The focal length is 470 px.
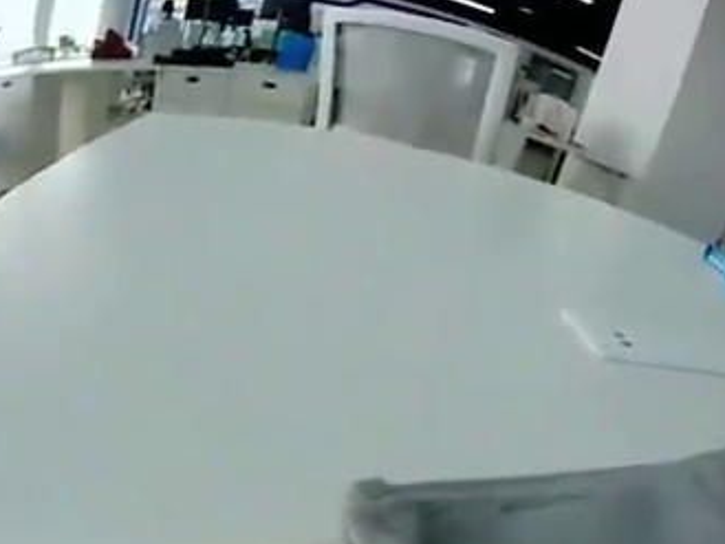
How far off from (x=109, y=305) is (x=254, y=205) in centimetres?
17.5

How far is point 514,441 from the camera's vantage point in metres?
0.178

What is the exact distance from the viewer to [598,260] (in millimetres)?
463

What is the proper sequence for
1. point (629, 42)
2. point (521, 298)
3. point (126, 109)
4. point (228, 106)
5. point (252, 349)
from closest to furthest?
1. point (252, 349)
2. point (521, 298)
3. point (228, 106)
4. point (629, 42)
5. point (126, 109)

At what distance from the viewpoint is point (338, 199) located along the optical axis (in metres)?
0.422

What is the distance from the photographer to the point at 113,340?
0.187m

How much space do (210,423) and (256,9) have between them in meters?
6.173

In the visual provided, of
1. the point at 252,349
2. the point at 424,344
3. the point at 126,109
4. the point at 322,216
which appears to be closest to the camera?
the point at 252,349

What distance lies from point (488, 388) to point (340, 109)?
1.011 m

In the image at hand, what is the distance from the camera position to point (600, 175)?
3.252 metres

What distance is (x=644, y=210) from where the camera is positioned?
9.477 ft

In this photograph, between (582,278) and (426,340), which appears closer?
(426,340)

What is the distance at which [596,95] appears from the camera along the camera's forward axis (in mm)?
3473

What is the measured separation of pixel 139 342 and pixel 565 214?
60.3 cm

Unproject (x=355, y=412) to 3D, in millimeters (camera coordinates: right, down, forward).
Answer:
(-3, 55, 177)

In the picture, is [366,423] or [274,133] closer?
[366,423]

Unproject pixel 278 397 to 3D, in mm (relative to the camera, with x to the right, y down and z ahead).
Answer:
(-34, 48, 176)

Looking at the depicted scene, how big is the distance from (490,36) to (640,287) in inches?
24.47

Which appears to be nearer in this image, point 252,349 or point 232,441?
point 232,441

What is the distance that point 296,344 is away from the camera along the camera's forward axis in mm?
211

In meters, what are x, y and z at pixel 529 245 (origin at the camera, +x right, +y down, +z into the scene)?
(0.160, -0.029, 0.435)

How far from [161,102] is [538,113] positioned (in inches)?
101.00

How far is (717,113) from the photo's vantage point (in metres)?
2.571
